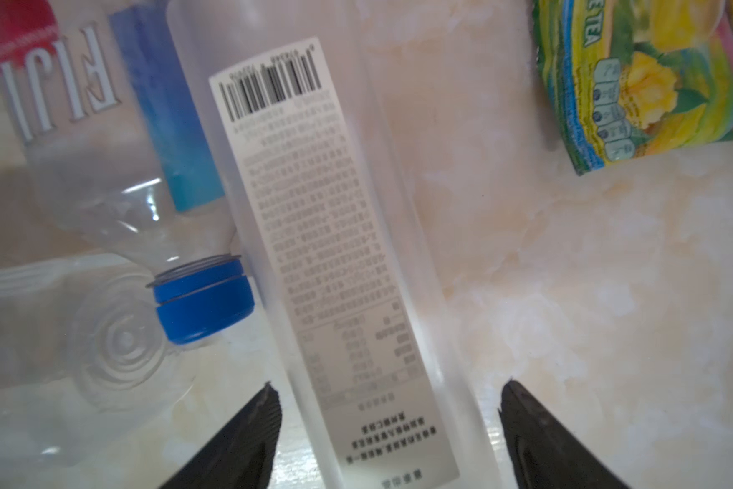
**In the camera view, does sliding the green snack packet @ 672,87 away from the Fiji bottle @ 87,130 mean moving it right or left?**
Right.

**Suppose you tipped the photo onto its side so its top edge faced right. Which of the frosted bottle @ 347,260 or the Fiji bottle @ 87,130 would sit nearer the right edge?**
The Fiji bottle.

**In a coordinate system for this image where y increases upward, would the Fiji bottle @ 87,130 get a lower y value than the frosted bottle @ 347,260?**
No.

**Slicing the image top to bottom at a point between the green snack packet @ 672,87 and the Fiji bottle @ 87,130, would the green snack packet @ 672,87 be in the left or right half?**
Right.

